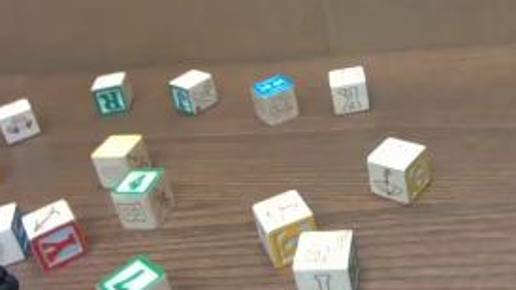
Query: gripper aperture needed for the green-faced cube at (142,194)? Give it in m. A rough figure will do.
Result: 0.04 metres.
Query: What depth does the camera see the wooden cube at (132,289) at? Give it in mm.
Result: 332 millimetres.
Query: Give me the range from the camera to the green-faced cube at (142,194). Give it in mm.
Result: 417 millimetres.
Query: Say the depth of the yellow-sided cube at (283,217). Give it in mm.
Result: 369 millimetres.
